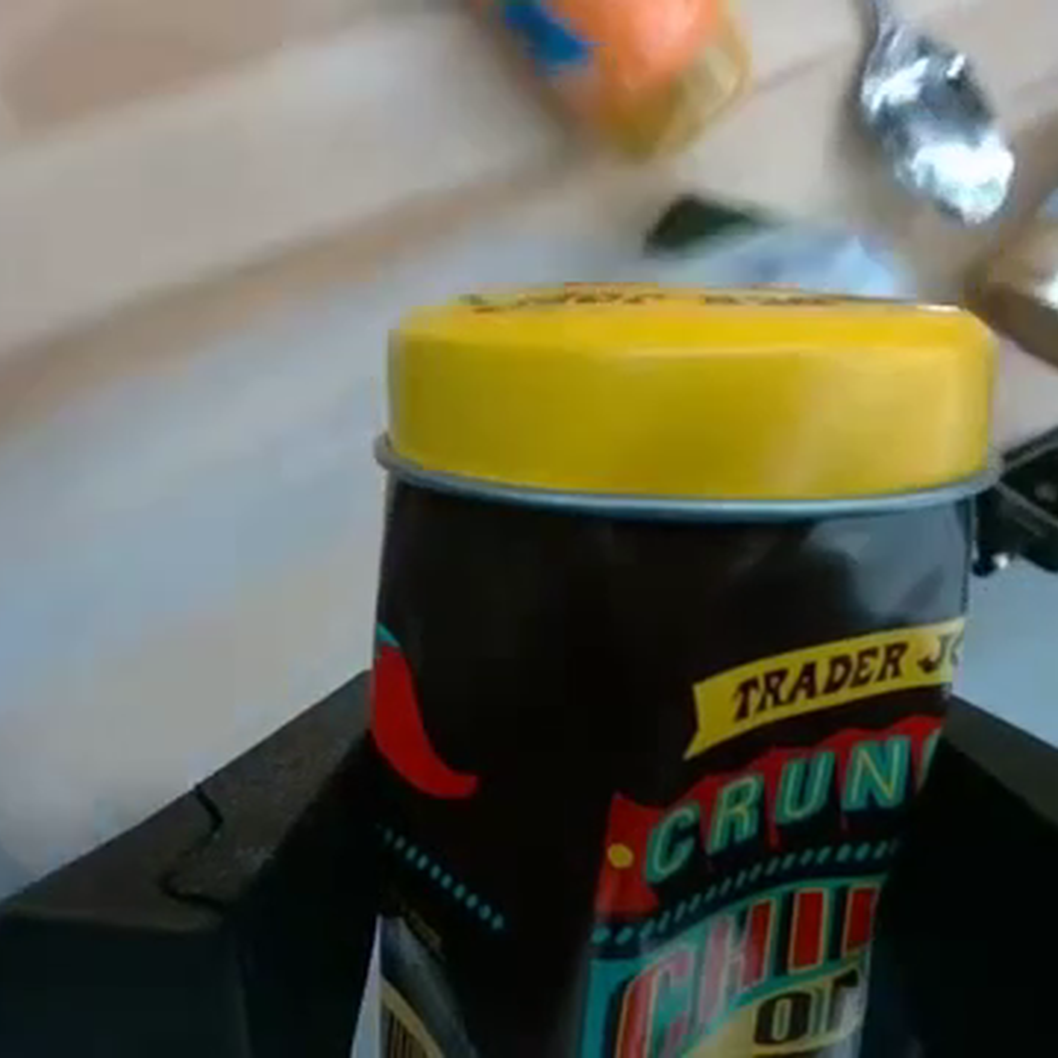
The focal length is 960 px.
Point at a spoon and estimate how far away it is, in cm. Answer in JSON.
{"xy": [924, 107], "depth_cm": 30.1}
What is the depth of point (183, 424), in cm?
27.8
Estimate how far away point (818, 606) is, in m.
0.066
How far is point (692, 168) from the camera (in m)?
0.302
